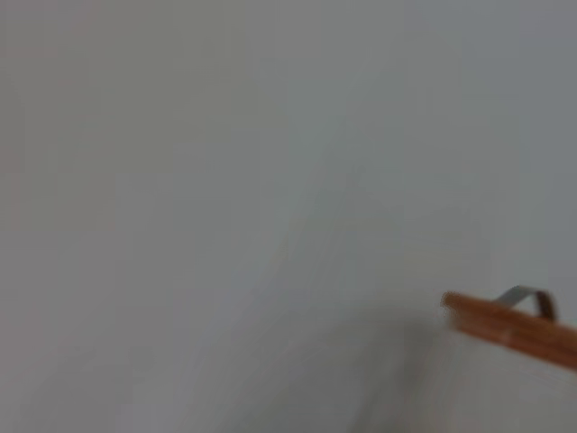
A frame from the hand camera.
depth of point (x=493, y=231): 569 millimeters
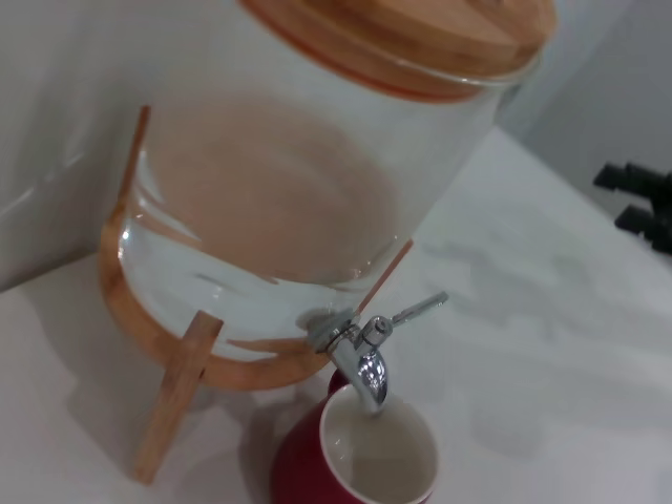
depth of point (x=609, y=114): 1040 millimeters
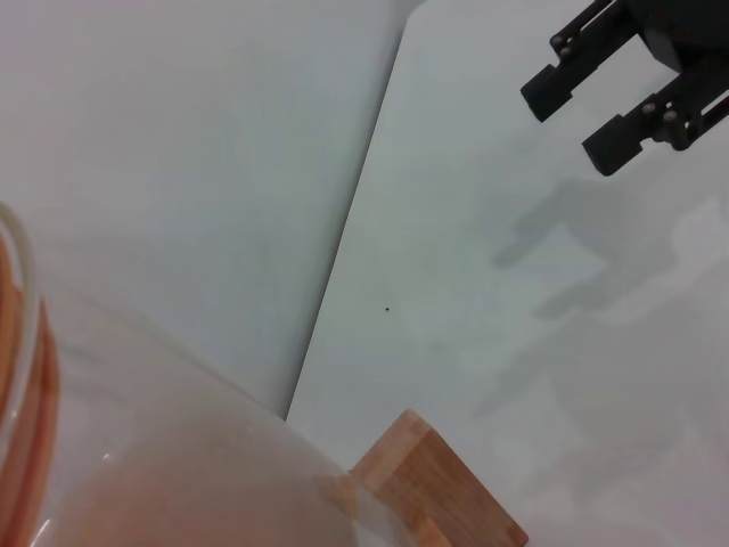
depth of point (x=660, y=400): 333 millimeters
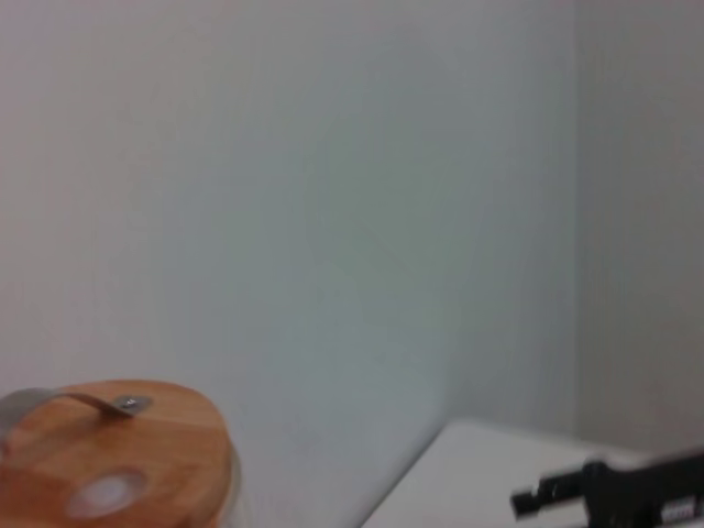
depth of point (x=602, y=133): 931 millimeters
